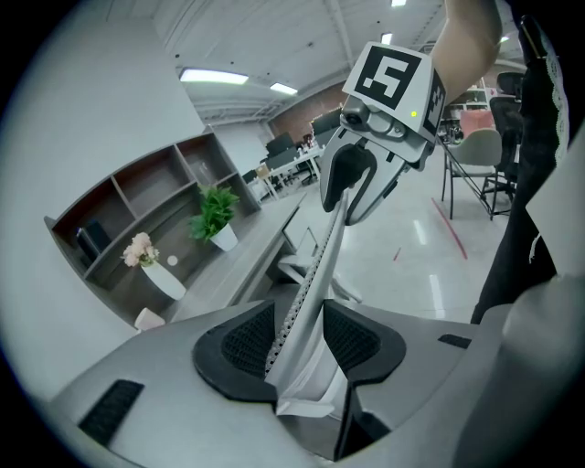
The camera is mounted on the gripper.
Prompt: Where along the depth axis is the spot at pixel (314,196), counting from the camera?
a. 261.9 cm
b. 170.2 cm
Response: a. 261.9 cm

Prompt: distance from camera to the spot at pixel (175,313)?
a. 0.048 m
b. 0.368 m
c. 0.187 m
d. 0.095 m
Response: b. 0.368 m

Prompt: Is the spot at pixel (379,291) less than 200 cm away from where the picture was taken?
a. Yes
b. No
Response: a. Yes

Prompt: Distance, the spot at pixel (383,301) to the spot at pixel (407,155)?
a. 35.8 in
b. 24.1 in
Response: a. 35.8 in

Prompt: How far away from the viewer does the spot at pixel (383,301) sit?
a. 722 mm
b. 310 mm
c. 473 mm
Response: a. 722 mm

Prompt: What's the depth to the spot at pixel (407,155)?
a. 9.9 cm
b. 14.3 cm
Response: a. 9.9 cm

